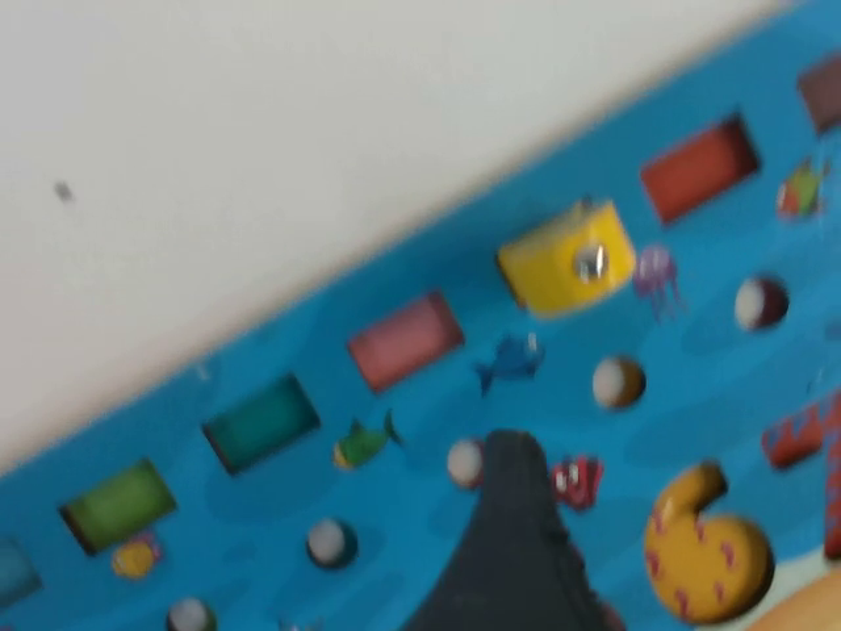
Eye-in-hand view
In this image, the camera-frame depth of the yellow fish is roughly eight inches.
